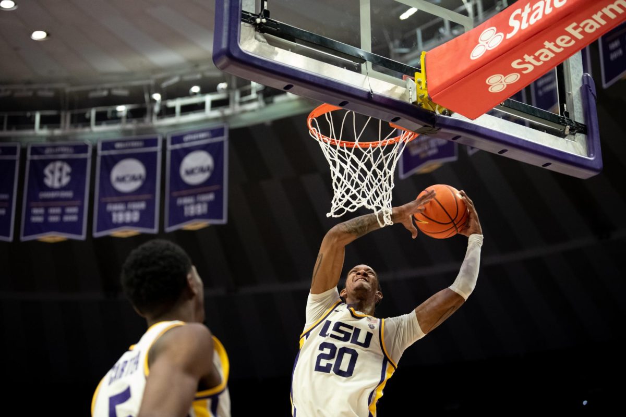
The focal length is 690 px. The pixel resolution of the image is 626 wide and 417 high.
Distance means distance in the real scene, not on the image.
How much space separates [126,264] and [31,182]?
380 inches

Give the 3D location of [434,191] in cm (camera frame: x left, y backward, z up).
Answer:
(-82, -466, 12)

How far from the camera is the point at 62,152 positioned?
1115cm

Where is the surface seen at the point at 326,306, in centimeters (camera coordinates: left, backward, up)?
(-9, -470, -67)

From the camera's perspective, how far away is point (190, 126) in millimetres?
12133

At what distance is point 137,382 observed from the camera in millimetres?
2150

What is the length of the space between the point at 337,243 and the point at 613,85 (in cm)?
676

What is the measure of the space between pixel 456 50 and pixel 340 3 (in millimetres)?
945

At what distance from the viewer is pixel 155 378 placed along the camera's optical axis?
201 cm

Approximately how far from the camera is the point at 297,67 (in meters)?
3.64

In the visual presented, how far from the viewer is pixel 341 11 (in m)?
4.49

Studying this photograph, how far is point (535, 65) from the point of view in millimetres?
3641

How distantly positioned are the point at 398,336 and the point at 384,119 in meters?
1.50

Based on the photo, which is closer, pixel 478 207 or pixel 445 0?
pixel 445 0

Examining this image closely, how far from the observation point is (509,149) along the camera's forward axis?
4133 millimetres

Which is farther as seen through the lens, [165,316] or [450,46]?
[450,46]

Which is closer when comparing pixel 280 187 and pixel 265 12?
pixel 265 12

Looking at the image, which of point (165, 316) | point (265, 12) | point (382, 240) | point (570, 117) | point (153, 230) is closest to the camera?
point (165, 316)

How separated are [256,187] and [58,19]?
4.57 metres

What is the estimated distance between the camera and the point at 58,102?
12.6m

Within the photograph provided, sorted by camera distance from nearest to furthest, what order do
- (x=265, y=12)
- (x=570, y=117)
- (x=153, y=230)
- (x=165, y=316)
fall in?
(x=165, y=316) < (x=265, y=12) < (x=570, y=117) < (x=153, y=230)

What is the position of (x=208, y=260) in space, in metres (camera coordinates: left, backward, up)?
(2.08, -13.61, -1.04)

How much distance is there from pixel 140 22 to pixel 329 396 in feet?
25.3
